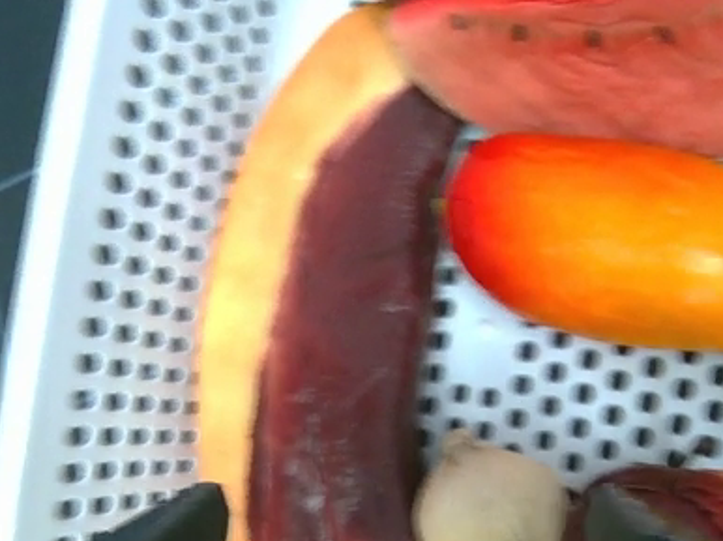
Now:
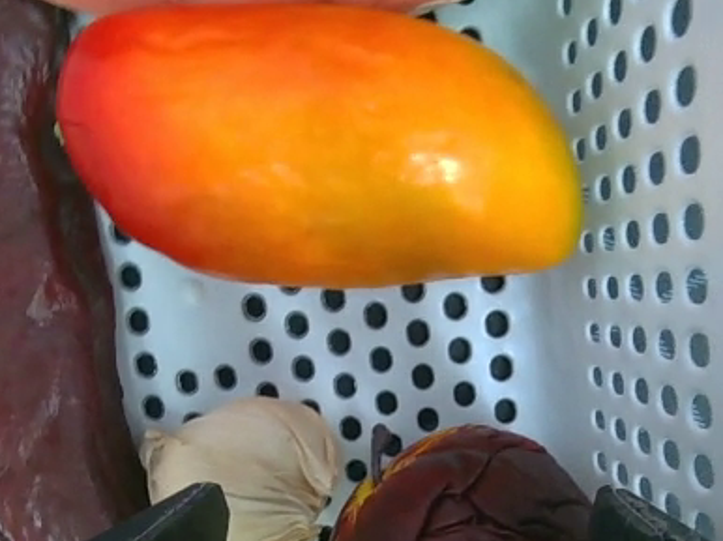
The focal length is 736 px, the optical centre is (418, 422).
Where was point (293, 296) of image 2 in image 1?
[559, 350]
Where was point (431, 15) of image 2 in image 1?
out of view
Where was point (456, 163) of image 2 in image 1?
out of view
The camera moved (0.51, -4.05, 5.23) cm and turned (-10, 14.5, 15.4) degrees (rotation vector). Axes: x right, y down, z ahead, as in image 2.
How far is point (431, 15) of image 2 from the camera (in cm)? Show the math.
In image 1: out of view, so can't triangulate
Depth ≈ 18.7 cm
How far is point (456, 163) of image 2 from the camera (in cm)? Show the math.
In image 1: out of view, so can't triangulate
Depth ≈ 14.9 cm
